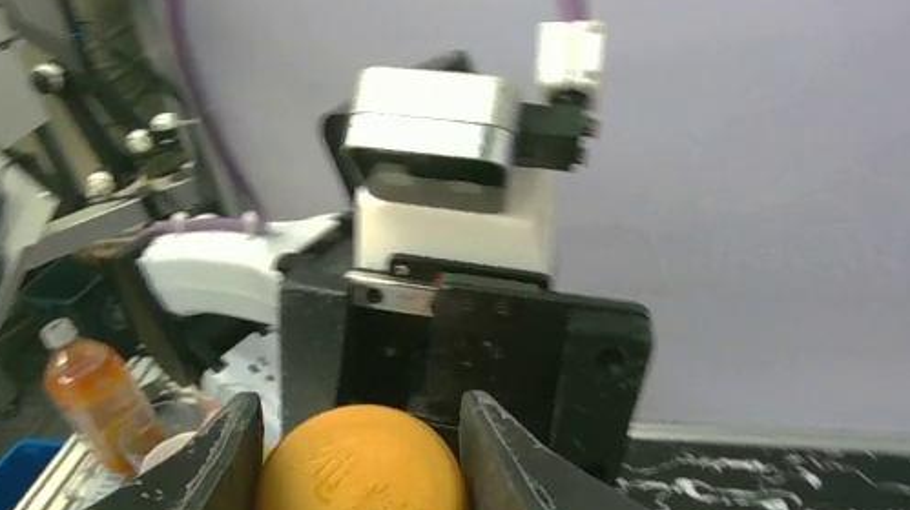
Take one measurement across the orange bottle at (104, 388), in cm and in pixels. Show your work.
Actual span ≈ 8.2 cm
Endpoints: (66, 416), (127, 372)
Apparent span = √((127 − 66)² + (416 − 372)²) = 75 px
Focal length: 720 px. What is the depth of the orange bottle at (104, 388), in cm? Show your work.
Depth = focal length × actual span ÷ apparent span = 720 × 8.2 ÷ 75 = 78.7 cm
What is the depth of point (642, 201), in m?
0.654
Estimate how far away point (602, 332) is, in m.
0.186
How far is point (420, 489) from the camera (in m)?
0.123
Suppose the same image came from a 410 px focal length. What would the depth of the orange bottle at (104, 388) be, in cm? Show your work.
Depth = focal length × actual span ÷ apparent span = 410 × 8.2 ÷ 75 = 44.8 cm
